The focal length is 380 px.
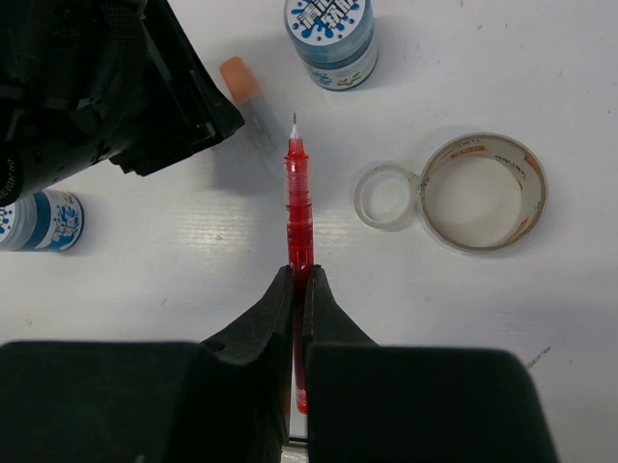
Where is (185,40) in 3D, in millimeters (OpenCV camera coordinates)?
(-88, -126, 251)

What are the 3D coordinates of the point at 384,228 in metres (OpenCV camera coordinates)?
(0.056, 0.000, 0.313)

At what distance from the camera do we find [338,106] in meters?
0.333

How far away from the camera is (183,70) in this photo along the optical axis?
0.246 meters

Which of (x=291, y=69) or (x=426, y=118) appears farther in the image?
(x=291, y=69)

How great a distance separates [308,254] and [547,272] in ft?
0.757

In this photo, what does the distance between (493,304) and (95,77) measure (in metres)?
0.293

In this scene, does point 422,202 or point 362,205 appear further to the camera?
point 362,205

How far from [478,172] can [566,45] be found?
0.390ft

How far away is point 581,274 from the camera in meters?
0.280

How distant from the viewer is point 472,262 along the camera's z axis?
298mm

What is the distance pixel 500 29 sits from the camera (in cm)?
30.6

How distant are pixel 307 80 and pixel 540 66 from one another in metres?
0.191

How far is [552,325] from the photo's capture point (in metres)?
0.282

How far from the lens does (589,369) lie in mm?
274

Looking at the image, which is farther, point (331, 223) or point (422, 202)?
point (331, 223)

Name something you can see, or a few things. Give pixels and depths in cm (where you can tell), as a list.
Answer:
- tape ring (483,191)
- small clear ring (386,197)
- red pen (299,192): 13.2 cm

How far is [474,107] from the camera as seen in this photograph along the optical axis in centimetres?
30.6
